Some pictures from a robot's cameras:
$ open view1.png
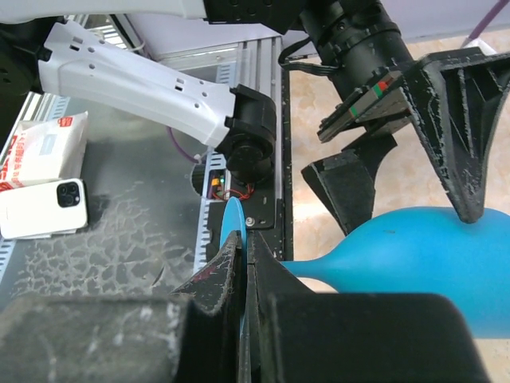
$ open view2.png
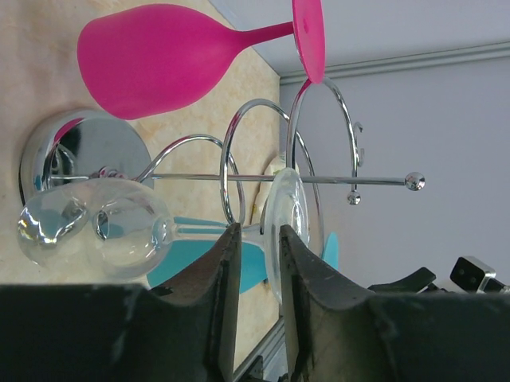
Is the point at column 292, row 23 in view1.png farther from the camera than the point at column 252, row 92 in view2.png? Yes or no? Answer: no
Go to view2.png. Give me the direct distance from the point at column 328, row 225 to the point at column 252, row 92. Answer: 43.5 centimetres
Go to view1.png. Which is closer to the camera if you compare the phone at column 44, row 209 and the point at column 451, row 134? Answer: the point at column 451, row 134
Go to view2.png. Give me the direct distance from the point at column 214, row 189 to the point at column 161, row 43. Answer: 33.5 centimetres
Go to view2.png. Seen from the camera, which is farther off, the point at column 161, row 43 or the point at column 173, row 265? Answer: the point at column 173, row 265
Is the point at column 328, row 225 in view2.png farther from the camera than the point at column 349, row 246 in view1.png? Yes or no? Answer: yes
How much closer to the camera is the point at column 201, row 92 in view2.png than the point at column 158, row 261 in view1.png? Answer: 20.4 centimetres
